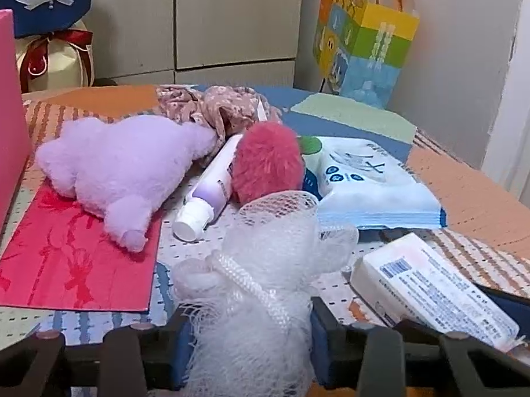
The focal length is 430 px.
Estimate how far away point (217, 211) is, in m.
0.25
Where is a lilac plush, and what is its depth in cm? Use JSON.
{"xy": [122, 168], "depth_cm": 22.0}
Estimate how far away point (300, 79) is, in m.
1.16
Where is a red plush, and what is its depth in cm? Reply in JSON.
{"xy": [267, 163], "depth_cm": 23.1}
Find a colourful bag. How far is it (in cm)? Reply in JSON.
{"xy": [364, 38], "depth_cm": 68.0}
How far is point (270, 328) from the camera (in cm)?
12.8
